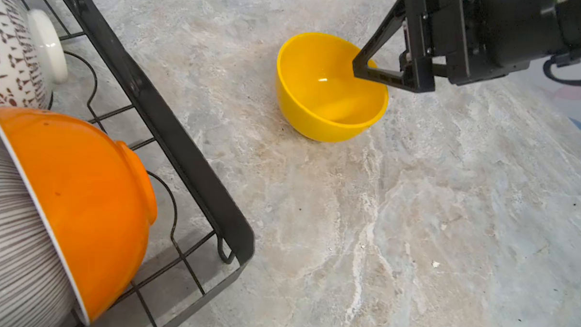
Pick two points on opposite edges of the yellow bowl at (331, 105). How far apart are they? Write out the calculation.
Actual span ≈ 10.5 cm
Opposite edges: (291, 38), (358, 133)
Span in the image = sqrt((358 - 291)^2 + (133 - 38)^2) = 116 px
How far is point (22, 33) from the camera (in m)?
0.19
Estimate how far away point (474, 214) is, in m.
0.33
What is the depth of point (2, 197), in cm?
13.2
